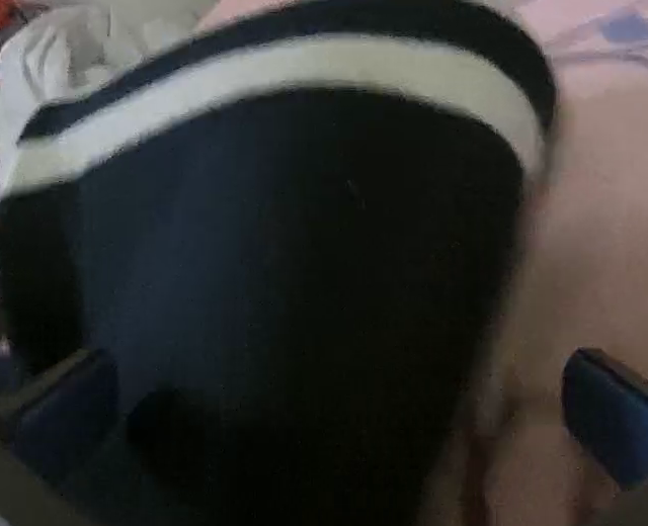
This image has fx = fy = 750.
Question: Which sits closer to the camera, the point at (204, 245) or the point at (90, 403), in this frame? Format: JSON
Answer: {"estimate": "point at (90, 403)"}

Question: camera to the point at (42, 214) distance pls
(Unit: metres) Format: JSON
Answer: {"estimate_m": 0.246}

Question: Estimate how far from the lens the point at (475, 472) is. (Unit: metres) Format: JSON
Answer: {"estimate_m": 0.161}

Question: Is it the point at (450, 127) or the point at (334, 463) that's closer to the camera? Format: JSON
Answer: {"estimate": "point at (334, 463)"}

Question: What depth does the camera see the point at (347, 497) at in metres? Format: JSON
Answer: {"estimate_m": 0.145}

